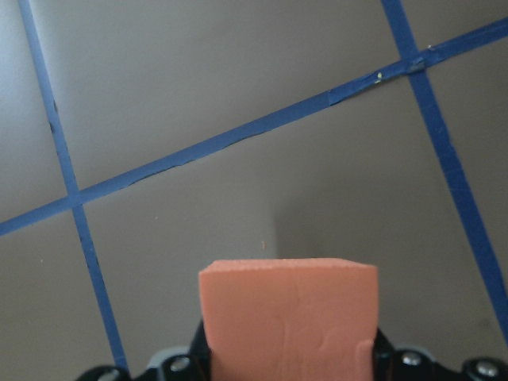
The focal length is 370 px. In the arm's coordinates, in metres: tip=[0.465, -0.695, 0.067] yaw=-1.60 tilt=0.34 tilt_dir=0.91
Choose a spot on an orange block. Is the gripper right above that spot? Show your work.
Orange block: at (284, 319)
Spot straight below the gripper: (283, 324)
Gap right in the picture ≈ 0.009 m
Gap up in the picture ≈ 0.010 m
Picture right, in the arm's axes = (cos(yaw), sin(yaw)) = (cos(-1.60), sin(-1.60)) = (-0.029, -1.000)
Picture up, in the arm's axes = (-sin(yaw), cos(yaw)) = (1.000, -0.029)
Move = gap right · picture right + gap up · picture up = 0.009 · (-0.029, -1.000) + 0.010 · (1.000, -0.029) = (0.010, -0.009) m
Target = tip + move = (0.465, -0.695) + (0.010, -0.009) = (0.475, -0.704) m
Distance to move = √(0.010² + (-0.009)²) = 0.013 m
Lined up (within 0.02 m)? 0.013 < 0.02, so yes
